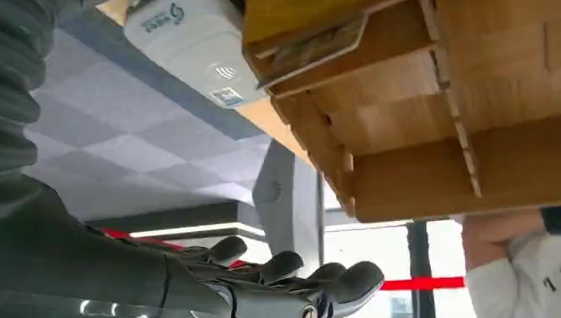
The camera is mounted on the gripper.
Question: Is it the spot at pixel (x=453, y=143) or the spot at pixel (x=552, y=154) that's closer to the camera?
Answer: The spot at pixel (x=552, y=154), by the look of it.

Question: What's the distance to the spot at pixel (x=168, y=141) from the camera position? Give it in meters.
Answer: It's 2.32 m away.

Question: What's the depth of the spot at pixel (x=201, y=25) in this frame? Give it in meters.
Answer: That's 0.25 m.

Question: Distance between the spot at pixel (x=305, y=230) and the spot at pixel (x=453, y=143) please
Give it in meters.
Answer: Somewhere around 1.27 m.

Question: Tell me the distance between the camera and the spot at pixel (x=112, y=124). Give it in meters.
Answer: It's roughly 2.13 m from the lens.

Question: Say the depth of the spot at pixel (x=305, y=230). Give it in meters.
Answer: I'd say 1.52 m.

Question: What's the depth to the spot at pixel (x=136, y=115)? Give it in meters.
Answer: I'd say 2.02 m.

